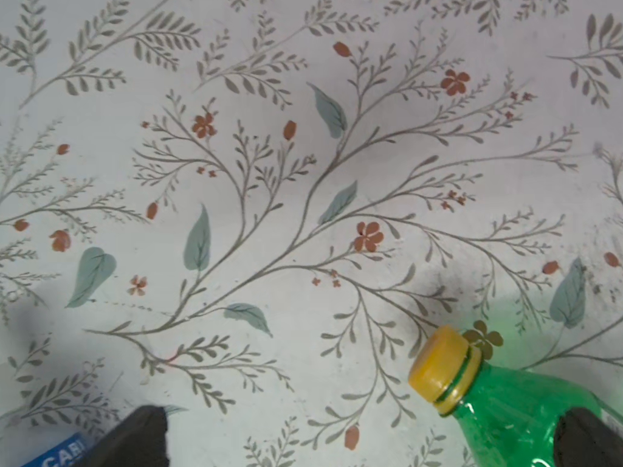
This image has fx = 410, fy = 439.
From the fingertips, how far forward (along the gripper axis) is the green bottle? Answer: ~50 mm
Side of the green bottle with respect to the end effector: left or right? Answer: right
